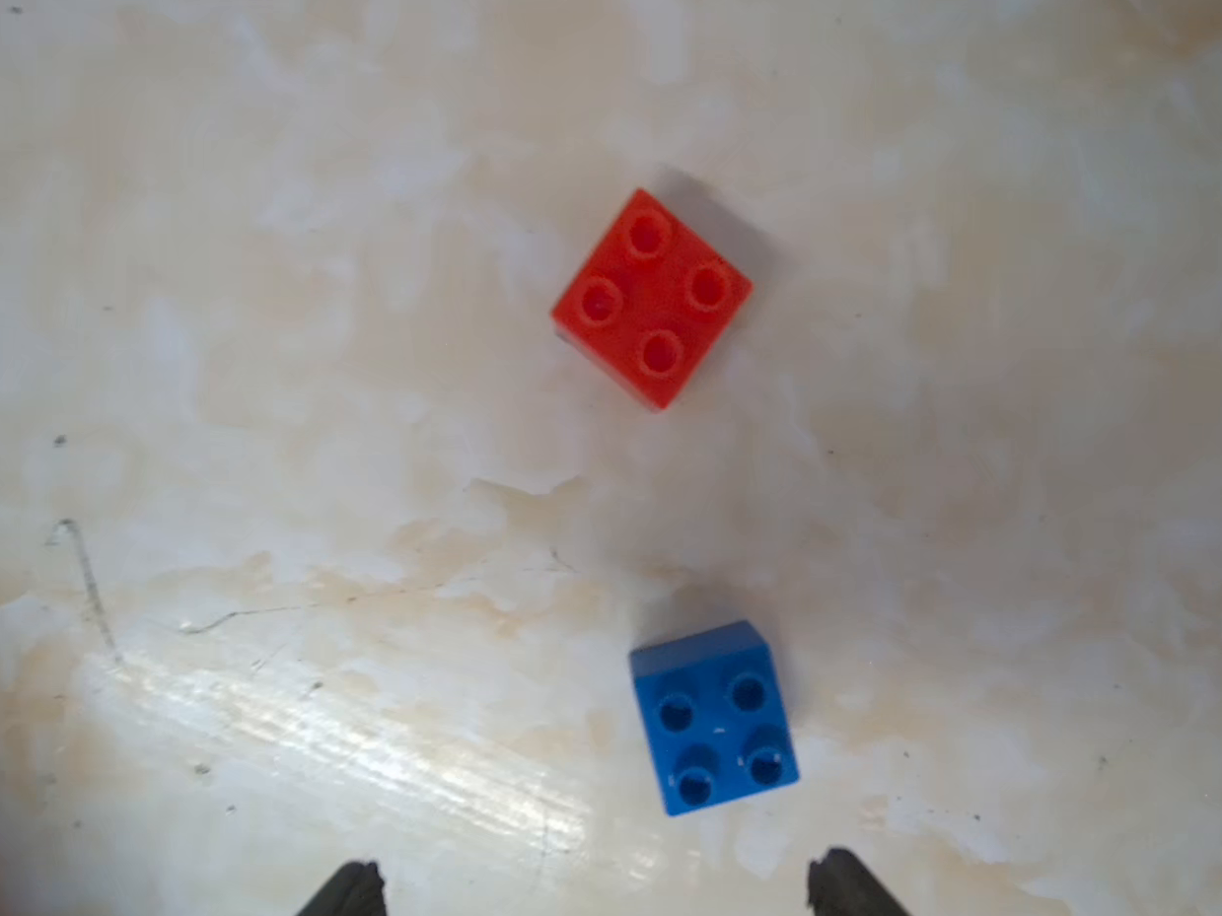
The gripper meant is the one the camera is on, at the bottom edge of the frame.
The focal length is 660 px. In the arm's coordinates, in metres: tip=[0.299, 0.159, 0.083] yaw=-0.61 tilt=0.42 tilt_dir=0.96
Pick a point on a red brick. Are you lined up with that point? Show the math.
Red brick: at (654, 296)
Spot straight below the gripper: (604, 722)
Error right in the image ≈ 0.010 m
Error up in the image ≈ 0.095 m
Image right, in the arm's axes = (cos(yaw), sin(yaw)) = (cos(-0.61), sin(-0.61)) = (0.820, -0.573)
Image up, in the arm's axes = (-sin(yaw), cos(yaw)) = (0.573, 0.820)
Move = error right × image right + error up × image up = 0.010 × (0.820, -0.573) + 0.095 × (0.573, 0.820) = (0.063, 0.072) m
Target = tip + move = (0.299, 0.159) + (0.063, 0.072) = (0.362, 0.231) m
Distance to move = √(0.063² + 0.072²) = 0.096 m
Lined up (within 0.02 m)? 0.096 ≥ 0.02, so no
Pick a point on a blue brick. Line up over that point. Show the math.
Blue brick: at (713, 718)
Spot straight below the gripper: (604, 722)
Error right in the image ≈ 0.025 m
Error up in the image ≈ 0.008 m
Image right, in the arm's axes = (cos(yaw), sin(yaw)) = (cos(-0.61), sin(-0.61)) = (0.820, -0.573)
Image up, in the arm's axes = (-sin(yaw), cos(yaw)) = (0.573, 0.820)
Move = error right × image right + error up × image up = 0.025 × (0.820, -0.573) + 0.008 × (0.573, 0.820) = (0.025, -0.008) m
Target = tip + move = (0.299, 0.159) + (0.025, -0.008) = (0.324, 0.151) m
Distance to move = √(0.025² + (-0.008)²) = 0.026 m
Lined up before moving (within 0.02 m)? 0.026 ≥ 0.02, so no
